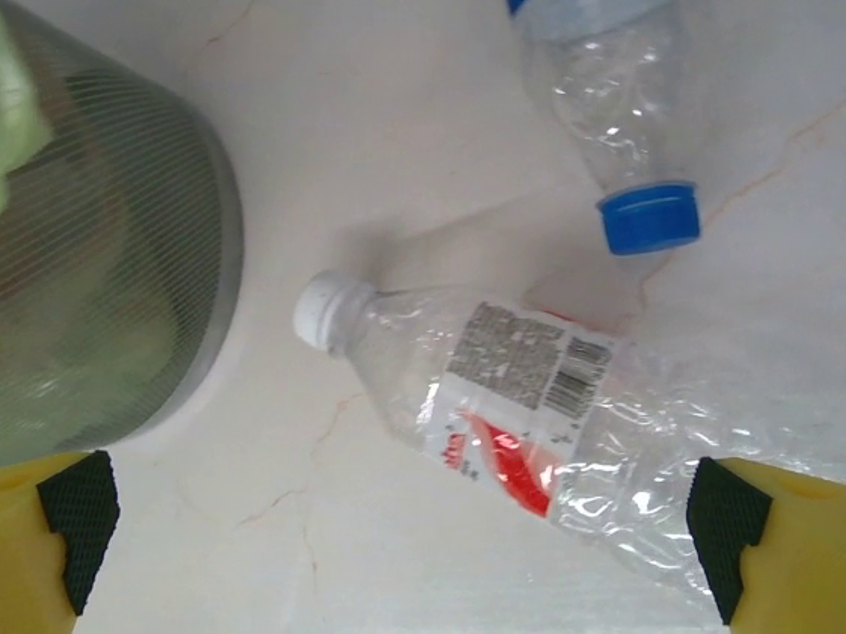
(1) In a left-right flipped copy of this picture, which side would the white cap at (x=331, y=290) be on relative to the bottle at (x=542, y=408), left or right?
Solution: Right
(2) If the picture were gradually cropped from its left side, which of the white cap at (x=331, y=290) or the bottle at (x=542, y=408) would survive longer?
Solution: The bottle
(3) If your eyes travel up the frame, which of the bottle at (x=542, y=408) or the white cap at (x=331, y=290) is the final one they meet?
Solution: The white cap
